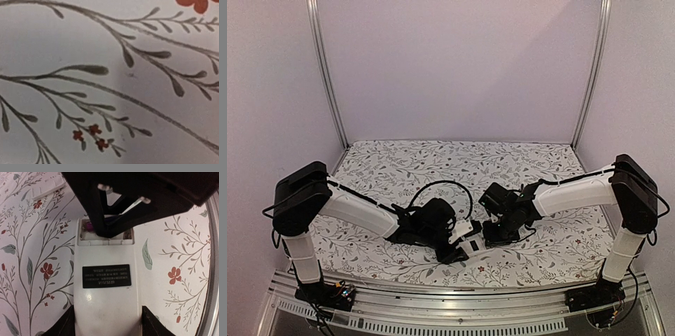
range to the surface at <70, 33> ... 8.3 cm.
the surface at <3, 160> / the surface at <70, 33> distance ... 5.5 cm.
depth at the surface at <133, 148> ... 8.3 cm.
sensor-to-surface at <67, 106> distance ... 8.6 cm.
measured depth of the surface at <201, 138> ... 7.9 cm.
